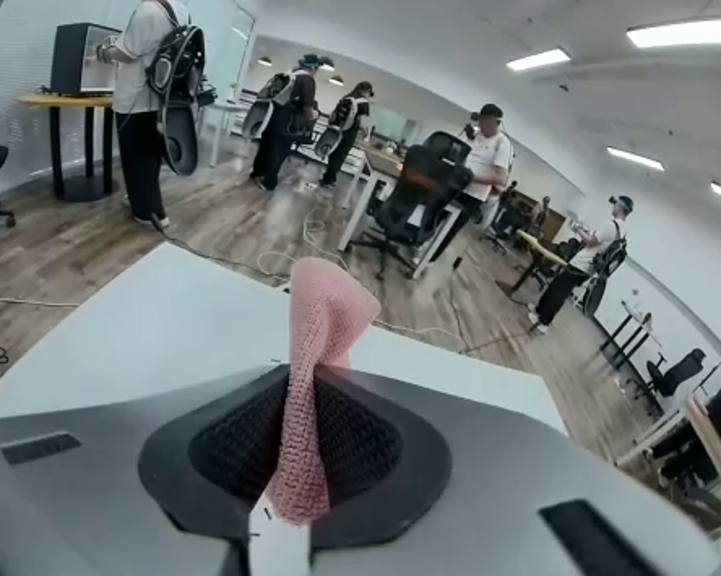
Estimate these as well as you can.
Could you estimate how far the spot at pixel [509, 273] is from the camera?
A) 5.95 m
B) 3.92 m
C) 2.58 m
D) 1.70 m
B) 3.92 m
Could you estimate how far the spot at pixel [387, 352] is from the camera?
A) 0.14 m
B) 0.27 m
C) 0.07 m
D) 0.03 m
B) 0.27 m
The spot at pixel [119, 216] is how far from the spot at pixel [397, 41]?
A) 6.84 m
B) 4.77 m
B) 4.77 m
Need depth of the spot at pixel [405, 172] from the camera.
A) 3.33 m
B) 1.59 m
B) 1.59 m
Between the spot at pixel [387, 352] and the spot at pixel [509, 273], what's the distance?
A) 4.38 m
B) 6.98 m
A) 4.38 m
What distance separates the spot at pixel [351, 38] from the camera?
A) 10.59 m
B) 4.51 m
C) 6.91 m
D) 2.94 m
D) 2.94 m
